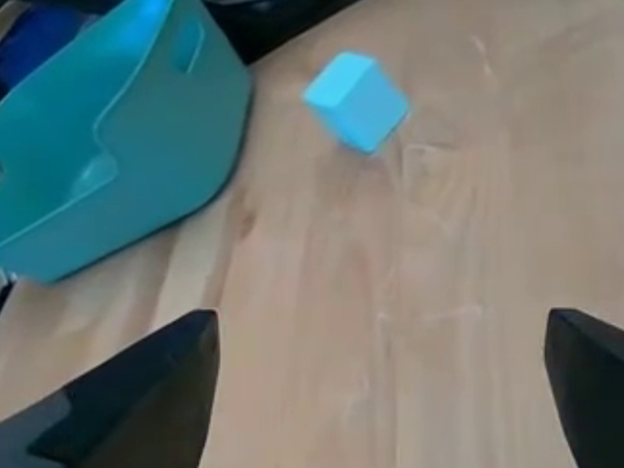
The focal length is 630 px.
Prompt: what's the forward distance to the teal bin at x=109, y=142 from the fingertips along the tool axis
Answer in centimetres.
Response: Roughly 19.4 centimetres ahead of the tips.

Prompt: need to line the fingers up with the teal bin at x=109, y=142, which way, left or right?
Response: Left, no doubt.

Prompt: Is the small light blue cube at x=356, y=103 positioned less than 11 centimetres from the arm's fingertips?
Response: no

